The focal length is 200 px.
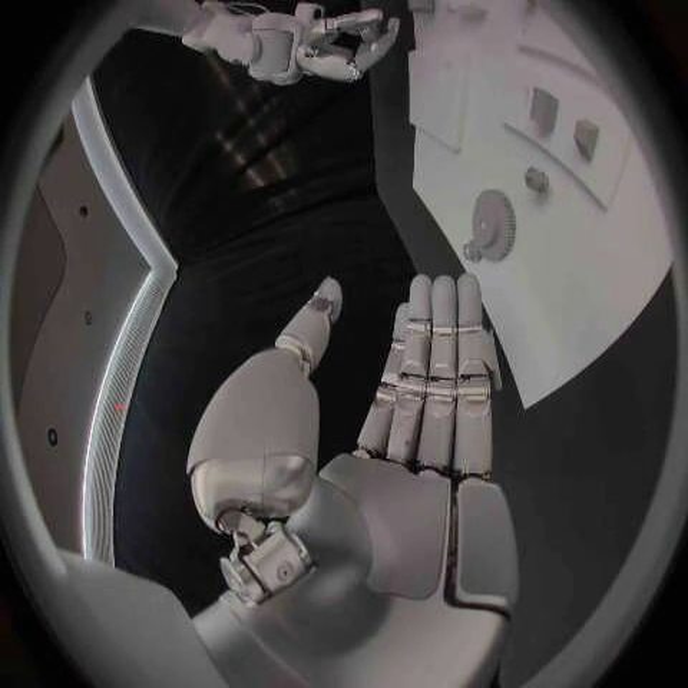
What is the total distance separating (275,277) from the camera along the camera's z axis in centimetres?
109.2

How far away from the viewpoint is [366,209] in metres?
1.282

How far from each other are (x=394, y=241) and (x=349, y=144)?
65.9 cm

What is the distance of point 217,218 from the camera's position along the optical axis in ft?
4.058

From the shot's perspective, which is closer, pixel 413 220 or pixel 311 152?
pixel 413 220

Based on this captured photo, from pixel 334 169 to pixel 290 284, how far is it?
0.783 meters

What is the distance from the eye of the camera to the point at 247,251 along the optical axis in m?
1.279

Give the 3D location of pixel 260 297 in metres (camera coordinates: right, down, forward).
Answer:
(-0.503, -0.221, 1.039)

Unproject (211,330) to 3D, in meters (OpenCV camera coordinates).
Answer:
(-0.819, -0.073, 1.000)

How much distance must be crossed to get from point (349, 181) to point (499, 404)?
1497 mm

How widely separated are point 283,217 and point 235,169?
478 millimetres

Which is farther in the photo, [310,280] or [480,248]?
[310,280]

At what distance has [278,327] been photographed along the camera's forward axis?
0.909 m

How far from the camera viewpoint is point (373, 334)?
85.5 centimetres

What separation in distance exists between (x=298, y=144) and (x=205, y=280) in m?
1.046

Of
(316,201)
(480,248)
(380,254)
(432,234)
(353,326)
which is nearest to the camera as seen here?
(480,248)

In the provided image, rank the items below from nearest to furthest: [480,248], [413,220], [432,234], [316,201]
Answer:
[480,248]
[432,234]
[413,220]
[316,201]

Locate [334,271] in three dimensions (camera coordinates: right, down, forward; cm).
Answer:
(-7.1, -32.3, 103.1)

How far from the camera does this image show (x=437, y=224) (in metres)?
0.288

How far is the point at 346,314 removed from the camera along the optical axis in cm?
91.0

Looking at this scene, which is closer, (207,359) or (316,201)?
(207,359)

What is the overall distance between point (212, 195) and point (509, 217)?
5.666ft

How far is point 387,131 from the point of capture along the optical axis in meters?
0.383
